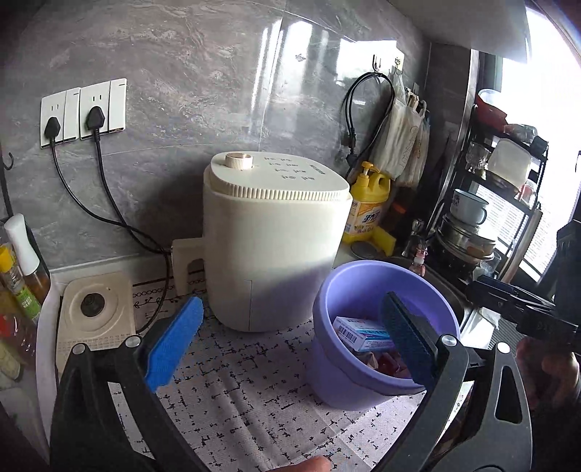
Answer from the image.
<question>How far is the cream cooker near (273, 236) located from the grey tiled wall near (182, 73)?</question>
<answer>31.0 cm</answer>
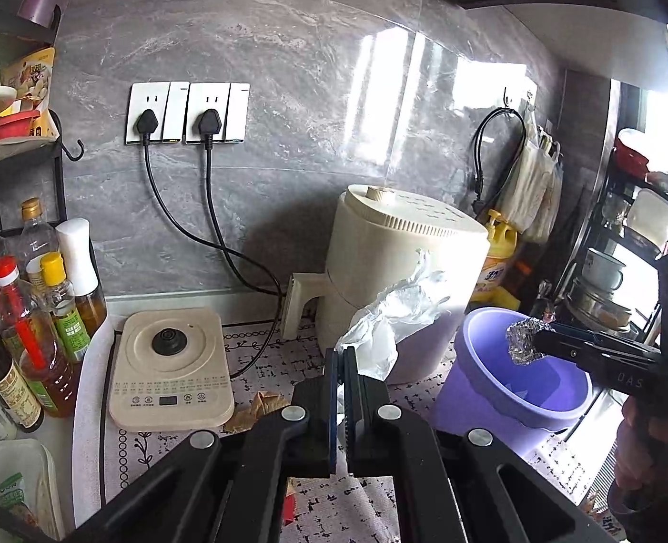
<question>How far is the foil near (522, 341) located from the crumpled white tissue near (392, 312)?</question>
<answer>14.6 cm</answer>
